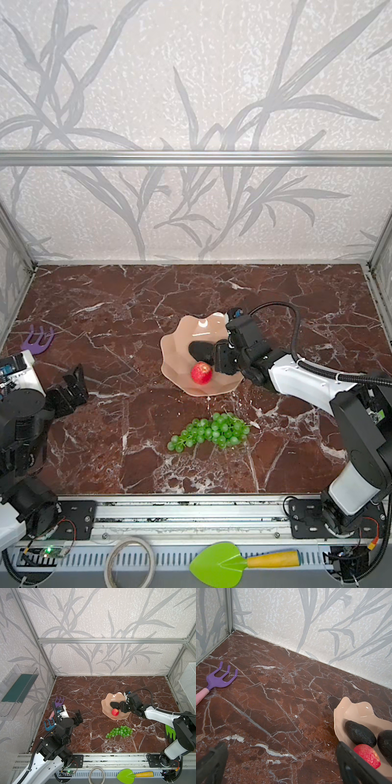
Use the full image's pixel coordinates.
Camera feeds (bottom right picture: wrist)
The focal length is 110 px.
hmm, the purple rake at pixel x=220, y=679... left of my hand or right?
left
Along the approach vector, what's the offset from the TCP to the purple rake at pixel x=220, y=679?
27.2 cm
